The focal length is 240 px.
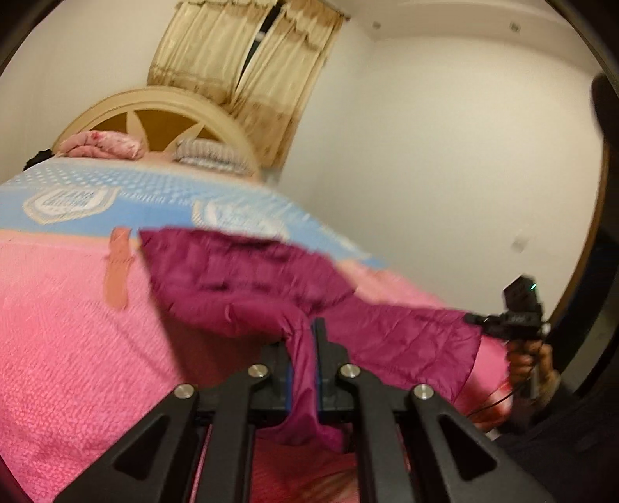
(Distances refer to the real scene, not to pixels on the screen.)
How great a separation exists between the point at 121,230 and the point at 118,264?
145 mm

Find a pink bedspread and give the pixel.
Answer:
[57, 329]

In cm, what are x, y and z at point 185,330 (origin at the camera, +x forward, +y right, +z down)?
(27.4, -16.5, 10.4)

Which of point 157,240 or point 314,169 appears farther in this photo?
point 314,169

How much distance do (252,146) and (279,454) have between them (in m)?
2.143

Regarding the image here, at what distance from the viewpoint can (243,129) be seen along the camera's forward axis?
1.810 m

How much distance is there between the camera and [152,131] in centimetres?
136.0

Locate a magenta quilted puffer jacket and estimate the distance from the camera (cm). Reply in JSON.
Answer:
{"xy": [248, 286], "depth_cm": 26.8}

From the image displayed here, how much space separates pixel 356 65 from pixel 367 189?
1481mm

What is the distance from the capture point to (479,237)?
1189 millimetres

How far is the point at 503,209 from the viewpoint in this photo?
1.059 metres

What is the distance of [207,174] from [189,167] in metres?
0.180

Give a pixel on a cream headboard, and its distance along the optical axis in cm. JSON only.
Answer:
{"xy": [154, 103], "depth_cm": 125.6}

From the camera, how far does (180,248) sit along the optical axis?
1.039 ft

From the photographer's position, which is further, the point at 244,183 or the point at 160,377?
the point at 244,183

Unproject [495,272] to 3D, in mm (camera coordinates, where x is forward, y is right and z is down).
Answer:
(1102, 1109, 110)

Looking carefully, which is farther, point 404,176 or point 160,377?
point 404,176

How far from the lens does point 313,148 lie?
2271 mm

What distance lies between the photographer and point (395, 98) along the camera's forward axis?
5.300ft

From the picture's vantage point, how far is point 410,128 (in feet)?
5.043
